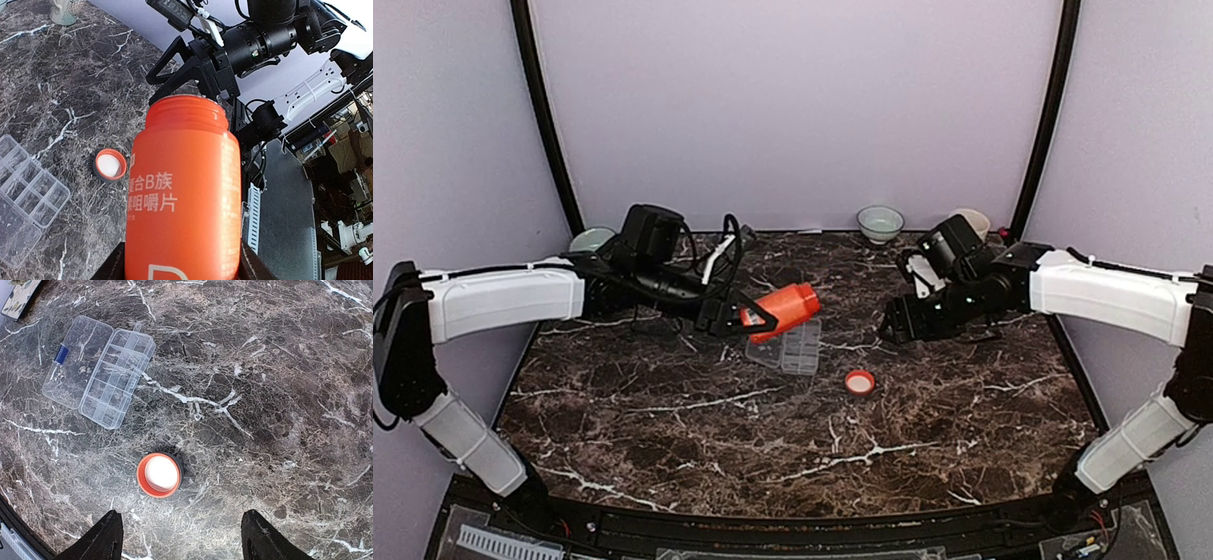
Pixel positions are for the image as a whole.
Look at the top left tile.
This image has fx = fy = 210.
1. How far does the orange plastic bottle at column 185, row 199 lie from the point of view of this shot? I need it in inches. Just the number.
2.7
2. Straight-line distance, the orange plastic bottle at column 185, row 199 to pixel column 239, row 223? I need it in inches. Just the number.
1.1
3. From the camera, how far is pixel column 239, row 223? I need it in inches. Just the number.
3.1
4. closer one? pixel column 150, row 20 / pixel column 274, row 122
pixel column 274, row 122
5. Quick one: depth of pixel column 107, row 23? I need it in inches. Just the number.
20.4
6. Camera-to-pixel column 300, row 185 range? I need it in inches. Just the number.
29.1
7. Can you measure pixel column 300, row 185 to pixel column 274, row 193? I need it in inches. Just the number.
9.7
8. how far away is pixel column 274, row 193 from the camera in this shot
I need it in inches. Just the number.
22.9
